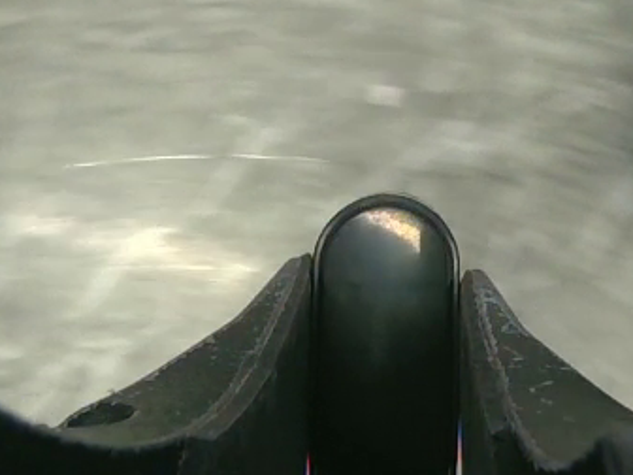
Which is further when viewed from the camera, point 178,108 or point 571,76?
point 571,76

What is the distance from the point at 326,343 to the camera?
5.21 inches

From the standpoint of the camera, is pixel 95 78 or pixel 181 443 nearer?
pixel 181 443

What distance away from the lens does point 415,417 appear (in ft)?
0.453

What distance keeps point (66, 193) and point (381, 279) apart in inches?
8.56

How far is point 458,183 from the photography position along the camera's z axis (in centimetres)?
33.6

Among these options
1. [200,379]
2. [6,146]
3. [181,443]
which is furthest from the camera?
[6,146]

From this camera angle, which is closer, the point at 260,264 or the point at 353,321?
the point at 353,321

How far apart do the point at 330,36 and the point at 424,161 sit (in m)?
0.072

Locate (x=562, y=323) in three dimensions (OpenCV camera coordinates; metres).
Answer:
(0.114, 0.040, 0.333)

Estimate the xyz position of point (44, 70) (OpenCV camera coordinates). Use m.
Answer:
(-0.113, -0.070, 0.324)

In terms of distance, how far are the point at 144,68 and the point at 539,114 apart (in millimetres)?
183

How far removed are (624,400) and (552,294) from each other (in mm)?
60

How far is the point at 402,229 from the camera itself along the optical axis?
0.134 metres

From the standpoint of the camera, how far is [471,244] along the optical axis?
33.3 centimetres

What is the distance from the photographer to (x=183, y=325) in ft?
1.038

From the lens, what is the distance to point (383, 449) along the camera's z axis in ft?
0.461

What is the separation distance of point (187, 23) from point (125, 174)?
7.3 cm

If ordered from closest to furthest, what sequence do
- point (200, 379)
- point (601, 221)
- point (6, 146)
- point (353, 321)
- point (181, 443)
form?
point (181, 443), point (200, 379), point (353, 321), point (6, 146), point (601, 221)

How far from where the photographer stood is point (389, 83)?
33.9 centimetres

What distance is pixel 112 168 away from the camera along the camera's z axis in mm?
322

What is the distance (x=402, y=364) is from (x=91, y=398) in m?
0.206

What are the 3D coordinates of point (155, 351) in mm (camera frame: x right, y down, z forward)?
(-64, 46, 314)
